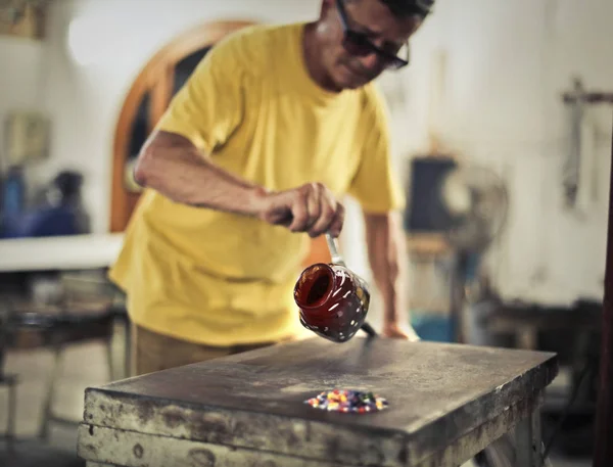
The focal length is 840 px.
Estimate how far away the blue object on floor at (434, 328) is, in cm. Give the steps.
Endpoints: (411, 324), (452, 324)
Actual size ≈ 29.0 cm
Size in pixels = 452 − 411 = 41 px
Depth = focal length × actual size / size in pixels = 840 × 29.0 / 41 = 594.1 cm
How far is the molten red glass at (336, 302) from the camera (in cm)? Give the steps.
Endpoints: (331, 262), (331, 341)
Actual size ≈ 15.9 cm
Size in pixels = 341 − 262 = 79 px
Depth = focal length × actual size / size in pixels = 840 × 15.9 / 79 = 169.1 cm
